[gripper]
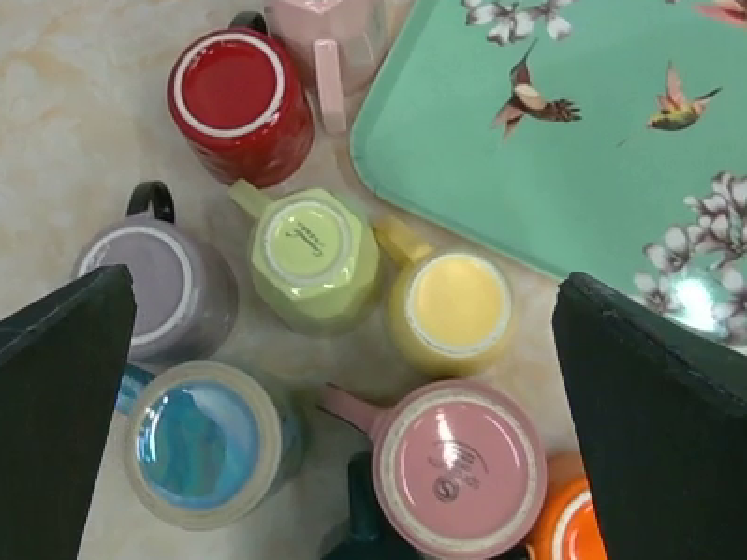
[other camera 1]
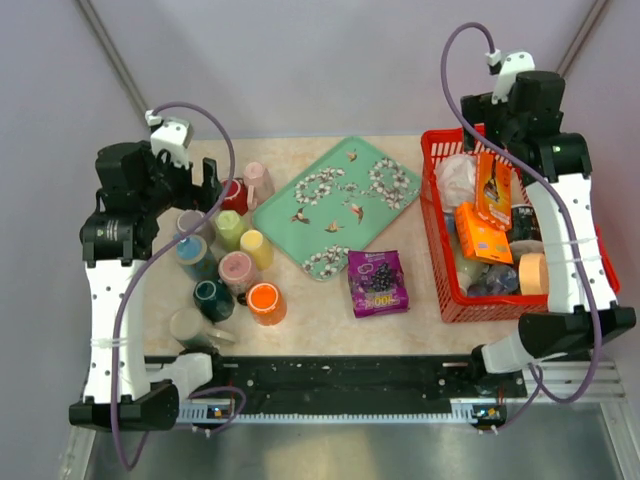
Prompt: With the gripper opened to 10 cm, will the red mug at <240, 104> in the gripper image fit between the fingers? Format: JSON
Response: {"result": true}

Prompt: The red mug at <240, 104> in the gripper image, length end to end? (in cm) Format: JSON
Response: {"result_cm": 11}

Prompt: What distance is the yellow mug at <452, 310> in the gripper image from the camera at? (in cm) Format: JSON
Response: {"result_cm": 39}

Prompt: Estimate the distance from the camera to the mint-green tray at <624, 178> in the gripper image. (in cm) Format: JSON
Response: {"result_cm": 50}

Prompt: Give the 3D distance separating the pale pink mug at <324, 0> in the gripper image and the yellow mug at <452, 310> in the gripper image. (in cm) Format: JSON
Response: {"result_cm": 20}

